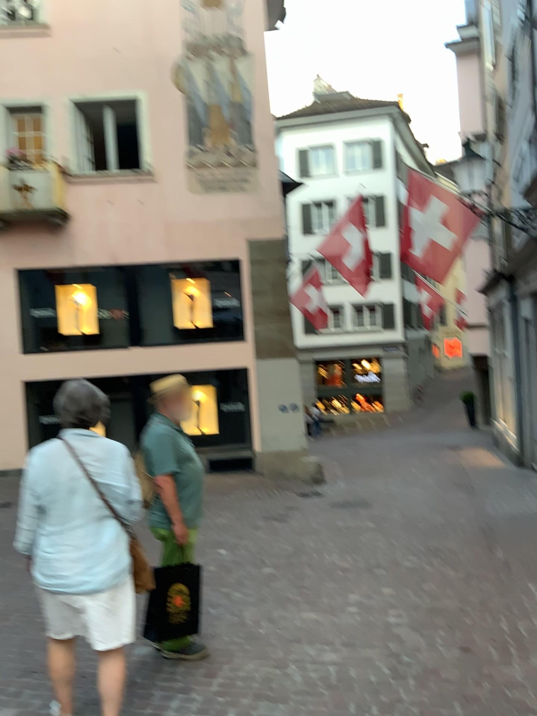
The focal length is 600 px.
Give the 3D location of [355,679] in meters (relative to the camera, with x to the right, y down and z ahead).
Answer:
(0.50, 1.87, 3.39)

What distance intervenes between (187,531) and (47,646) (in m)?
1.08

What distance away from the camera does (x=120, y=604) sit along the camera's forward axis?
105 inches

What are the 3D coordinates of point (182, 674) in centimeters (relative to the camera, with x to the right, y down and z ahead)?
(-50, 189, 348)

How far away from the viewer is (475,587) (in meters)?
4.89

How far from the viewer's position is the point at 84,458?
2.62 metres

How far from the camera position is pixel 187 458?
3.76 meters

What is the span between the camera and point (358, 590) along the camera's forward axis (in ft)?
16.1

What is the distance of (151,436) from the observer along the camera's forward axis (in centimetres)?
375

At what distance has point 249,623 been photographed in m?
4.28

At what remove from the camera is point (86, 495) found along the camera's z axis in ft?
8.50

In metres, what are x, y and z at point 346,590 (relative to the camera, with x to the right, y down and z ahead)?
(0.66, 1.98, 4.92)

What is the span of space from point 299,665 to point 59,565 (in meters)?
1.77

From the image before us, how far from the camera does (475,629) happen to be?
13.5 feet
